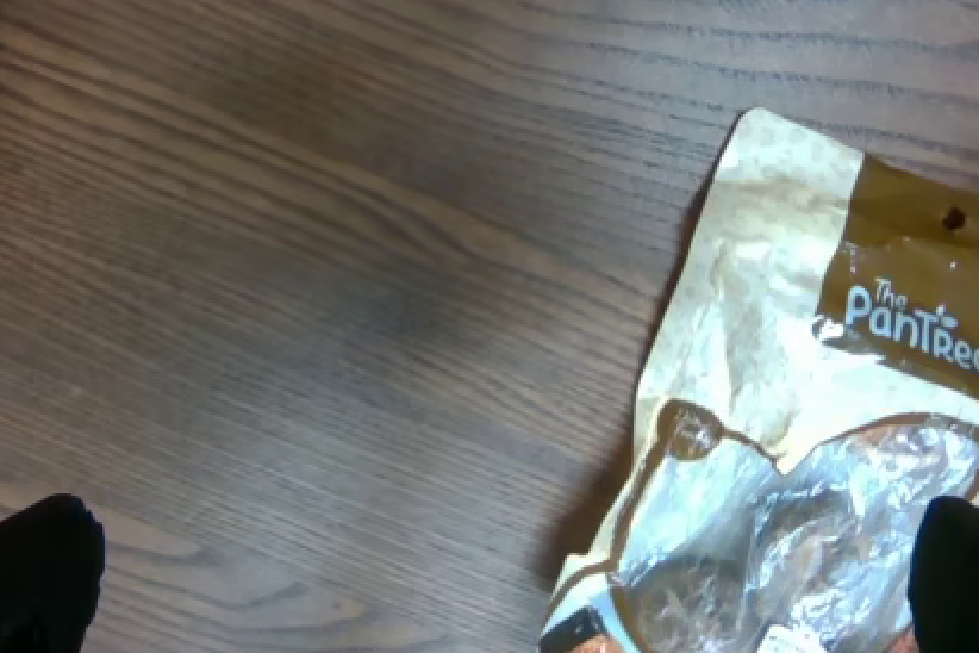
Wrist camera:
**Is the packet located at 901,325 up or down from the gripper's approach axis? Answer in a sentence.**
In the gripper frame, pointing straight at the packet located at 901,325 requires the gripper to move down.

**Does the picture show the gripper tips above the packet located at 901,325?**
No.

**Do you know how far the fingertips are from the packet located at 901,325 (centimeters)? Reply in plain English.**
Straight-line range from the fingertips to the packet located at 901,325: 20.2 cm.

